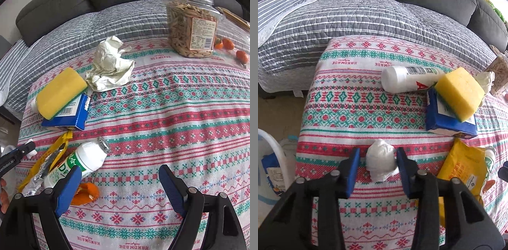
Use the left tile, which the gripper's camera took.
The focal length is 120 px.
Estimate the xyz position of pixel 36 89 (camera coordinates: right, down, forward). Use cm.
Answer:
(-26.6, -11.4, 27.6)

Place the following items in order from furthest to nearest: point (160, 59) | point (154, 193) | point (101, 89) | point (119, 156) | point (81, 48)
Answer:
point (81, 48) → point (160, 59) → point (101, 89) → point (119, 156) → point (154, 193)

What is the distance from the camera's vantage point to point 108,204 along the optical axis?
0.428ft

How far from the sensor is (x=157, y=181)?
0.129 meters

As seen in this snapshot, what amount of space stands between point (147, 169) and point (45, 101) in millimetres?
179

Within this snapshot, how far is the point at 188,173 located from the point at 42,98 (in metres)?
0.241

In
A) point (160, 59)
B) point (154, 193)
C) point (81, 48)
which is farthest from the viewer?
point (81, 48)

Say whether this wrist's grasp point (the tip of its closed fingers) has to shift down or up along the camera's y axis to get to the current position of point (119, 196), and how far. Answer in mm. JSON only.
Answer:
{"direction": "down", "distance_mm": 44}

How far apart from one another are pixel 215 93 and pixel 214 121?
52mm

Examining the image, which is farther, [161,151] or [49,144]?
[49,144]

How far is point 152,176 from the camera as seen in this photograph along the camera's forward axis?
5.25 inches

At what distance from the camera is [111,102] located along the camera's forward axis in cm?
19.0

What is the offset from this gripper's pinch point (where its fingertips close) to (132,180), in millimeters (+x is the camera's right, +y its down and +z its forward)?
(13, 22, 12)

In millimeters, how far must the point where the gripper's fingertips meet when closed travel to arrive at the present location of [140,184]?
35

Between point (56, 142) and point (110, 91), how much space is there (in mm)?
127

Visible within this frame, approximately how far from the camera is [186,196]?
2.43 inches

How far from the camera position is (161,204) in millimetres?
117

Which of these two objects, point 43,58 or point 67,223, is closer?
point 67,223

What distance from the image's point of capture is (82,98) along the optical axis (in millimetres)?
178

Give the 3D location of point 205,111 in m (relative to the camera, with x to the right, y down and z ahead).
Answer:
(0.116, -0.021, 0.142)

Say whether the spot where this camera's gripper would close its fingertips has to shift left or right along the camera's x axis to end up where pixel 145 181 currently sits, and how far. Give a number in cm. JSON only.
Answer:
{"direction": "right", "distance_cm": 2.9}

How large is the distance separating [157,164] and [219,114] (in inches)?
4.73

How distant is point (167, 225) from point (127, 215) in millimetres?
55

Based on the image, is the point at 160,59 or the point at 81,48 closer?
the point at 160,59

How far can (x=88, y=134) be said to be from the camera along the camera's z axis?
178 mm

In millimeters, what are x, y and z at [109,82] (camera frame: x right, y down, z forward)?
(-24, -67, 178)

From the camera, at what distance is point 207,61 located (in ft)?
0.585
